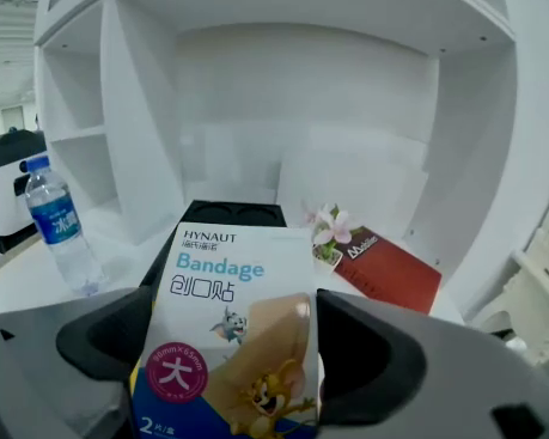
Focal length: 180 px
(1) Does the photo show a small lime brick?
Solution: No.
(2) Need depth of the spot at pixel (217, 170) from the camera. Answer in a sentence.
Solution: Seen from the camera, the spot at pixel (217, 170) lies at a depth of 538mm.
(3) Along the viewing direction, how far away is the package at pixel (230, 345)? Answer in a sentence.
Solution: The distance from the camera to the package at pixel (230, 345) is 89mm.
(4) Quick one: depth of the container at pixel (233, 213)? Answer in a sentence.
Solution: The container at pixel (233, 213) lies at roughly 357mm from the camera.
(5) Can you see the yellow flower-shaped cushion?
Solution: No.
